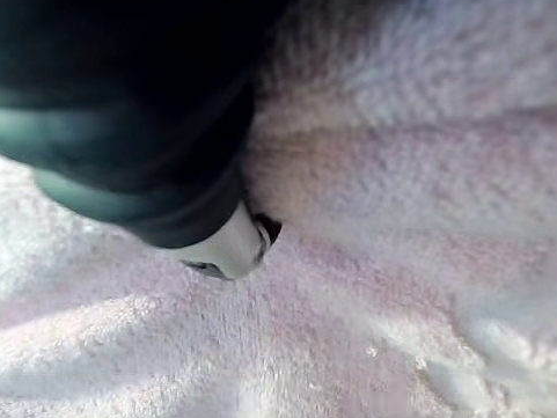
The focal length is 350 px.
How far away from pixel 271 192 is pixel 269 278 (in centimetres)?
2.9

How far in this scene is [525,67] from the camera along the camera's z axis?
70 mm

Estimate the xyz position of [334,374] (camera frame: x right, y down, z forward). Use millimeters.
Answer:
(19, 58, 122)

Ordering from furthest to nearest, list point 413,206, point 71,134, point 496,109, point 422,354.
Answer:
point 422,354, point 413,206, point 496,109, point 71,134

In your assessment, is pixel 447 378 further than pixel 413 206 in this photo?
Yes

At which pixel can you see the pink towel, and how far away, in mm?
(446, 219), 103 mm

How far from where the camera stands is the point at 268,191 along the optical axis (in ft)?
0.35

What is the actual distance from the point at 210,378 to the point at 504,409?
11.0 centimetres

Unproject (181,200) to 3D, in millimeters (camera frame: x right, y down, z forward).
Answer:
(-21, -2, 76)

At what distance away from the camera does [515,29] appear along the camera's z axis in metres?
0.07

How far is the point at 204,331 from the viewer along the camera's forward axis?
0.12 meters

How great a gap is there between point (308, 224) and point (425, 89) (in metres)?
0.05

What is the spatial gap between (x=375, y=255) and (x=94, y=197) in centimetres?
8.5

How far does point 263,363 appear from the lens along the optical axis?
0.390 ft

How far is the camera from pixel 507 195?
0.09 meters

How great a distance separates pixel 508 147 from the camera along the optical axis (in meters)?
0.08

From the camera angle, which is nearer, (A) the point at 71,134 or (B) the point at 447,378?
(A) the point at 71,134

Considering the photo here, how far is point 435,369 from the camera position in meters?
0.13
